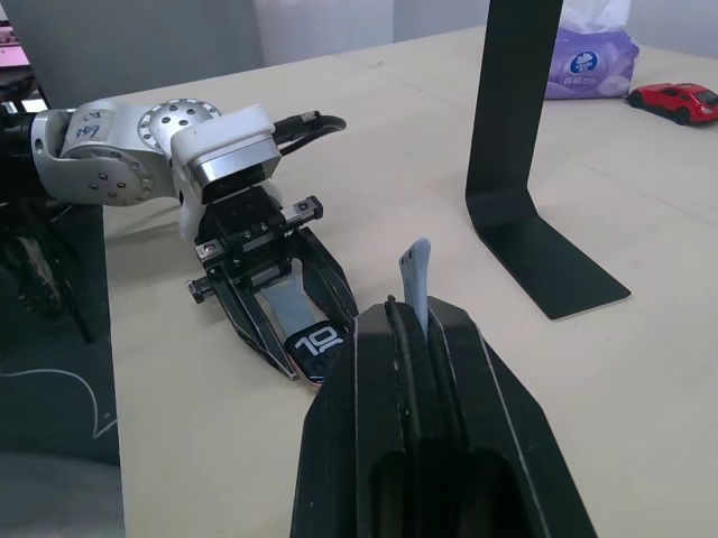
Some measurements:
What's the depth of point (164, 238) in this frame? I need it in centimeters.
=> 33.8 centimeters
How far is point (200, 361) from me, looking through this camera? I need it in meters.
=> 0.239 meters
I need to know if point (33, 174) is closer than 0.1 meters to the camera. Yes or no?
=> no
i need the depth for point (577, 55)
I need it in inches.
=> 19.4 inches
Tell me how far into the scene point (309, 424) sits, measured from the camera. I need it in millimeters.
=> 65 millimeters
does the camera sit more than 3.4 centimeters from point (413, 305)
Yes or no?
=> yes
